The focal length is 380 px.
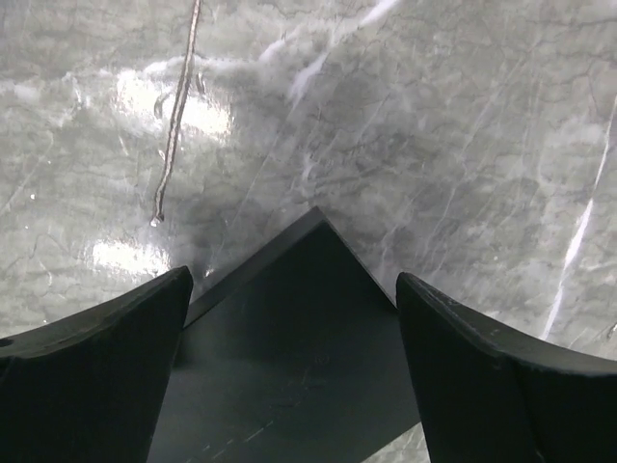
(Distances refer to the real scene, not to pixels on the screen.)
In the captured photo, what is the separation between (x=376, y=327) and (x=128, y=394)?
8.8 cm

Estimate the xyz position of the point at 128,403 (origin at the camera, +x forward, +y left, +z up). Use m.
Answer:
(0.099, 0.047, -0.045)

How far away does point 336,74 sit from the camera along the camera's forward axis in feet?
0.469

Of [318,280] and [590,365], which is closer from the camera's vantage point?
[590,365]

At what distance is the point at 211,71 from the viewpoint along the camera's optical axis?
13.9 cm

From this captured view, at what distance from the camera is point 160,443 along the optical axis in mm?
152

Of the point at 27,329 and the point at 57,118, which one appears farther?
the point at 27,329

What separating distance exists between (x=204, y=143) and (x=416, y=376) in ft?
0.370

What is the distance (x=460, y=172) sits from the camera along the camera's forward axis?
15.8cm

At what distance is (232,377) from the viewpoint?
5.76 inches

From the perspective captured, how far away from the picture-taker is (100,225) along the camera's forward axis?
0.150 meters

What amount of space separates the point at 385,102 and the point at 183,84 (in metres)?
0.077

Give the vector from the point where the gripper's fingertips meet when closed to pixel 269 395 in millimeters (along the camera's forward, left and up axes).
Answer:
(1, 9, -47)

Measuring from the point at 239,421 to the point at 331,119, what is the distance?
12.7cm

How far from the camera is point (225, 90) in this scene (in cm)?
14.1

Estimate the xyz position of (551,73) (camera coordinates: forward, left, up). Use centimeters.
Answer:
(15.0, -9.9, 6.5)

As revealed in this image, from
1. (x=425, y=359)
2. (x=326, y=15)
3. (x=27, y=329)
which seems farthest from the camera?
(x=27, y=329)

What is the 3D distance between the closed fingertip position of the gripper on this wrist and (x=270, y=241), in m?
0.020

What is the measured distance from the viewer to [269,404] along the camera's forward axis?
152mm

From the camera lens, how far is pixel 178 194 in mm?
150

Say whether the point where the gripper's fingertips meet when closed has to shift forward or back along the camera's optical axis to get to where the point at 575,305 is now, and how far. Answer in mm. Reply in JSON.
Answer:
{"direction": "forward", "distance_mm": 33}

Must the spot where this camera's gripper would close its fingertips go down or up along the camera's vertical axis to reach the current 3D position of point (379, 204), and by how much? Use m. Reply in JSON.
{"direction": "up", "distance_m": 0.030}

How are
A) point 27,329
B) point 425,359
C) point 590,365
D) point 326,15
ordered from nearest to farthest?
point 590,365, point 425,359, point 326,15, point 27,329

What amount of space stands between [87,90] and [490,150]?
15.9cm

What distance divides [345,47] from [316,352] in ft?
0.382

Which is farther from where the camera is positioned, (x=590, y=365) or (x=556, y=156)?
(x=556, y=156)

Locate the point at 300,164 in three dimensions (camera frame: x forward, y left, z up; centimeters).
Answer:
(15.1, 0.3, 2.8)
